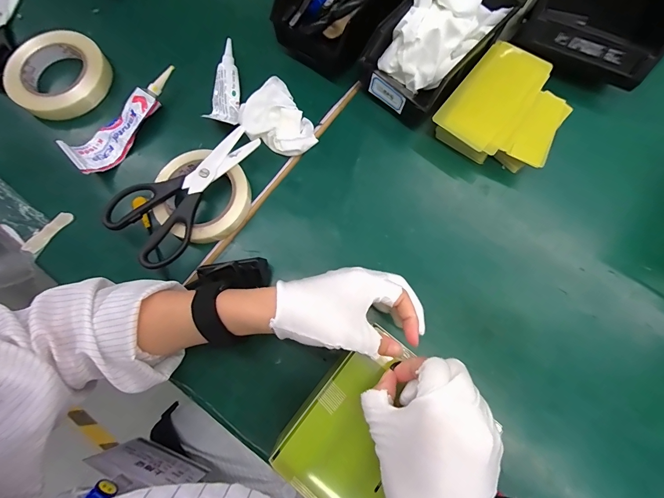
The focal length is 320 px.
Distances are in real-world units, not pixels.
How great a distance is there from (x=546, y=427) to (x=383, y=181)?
32.3cm

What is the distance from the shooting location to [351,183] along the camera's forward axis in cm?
40.1

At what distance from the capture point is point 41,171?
0.433 meters

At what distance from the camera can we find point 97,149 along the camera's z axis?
16.26 inches

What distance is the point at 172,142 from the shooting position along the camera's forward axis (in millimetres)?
438

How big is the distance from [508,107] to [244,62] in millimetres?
344

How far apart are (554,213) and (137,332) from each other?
46.8 centimetres

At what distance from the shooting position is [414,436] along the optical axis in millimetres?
208

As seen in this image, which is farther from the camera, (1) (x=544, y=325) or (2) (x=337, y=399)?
(1) (x=544, y=325)

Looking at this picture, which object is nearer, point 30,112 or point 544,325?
point 544,325

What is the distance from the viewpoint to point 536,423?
1.124 ft

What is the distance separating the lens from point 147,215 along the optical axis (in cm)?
38.8

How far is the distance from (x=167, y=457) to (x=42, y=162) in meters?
0.407

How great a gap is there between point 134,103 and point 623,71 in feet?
1.987

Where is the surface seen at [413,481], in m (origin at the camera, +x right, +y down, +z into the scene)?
(0.052, 0.148, 0.206)

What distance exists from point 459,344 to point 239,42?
473 mm

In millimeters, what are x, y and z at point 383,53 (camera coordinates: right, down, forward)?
(63, -239, 396)

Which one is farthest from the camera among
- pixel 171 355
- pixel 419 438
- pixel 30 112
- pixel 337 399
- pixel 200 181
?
pixel 30 112

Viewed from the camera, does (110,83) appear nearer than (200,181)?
No

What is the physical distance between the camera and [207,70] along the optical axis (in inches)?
16.59

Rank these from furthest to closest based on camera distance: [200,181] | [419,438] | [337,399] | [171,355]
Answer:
[200,181], [171,355], [337,399], [419,438]

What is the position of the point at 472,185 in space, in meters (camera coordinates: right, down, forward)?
(0.176, -0.080, 0.406)

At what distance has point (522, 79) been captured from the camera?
39.8 cm
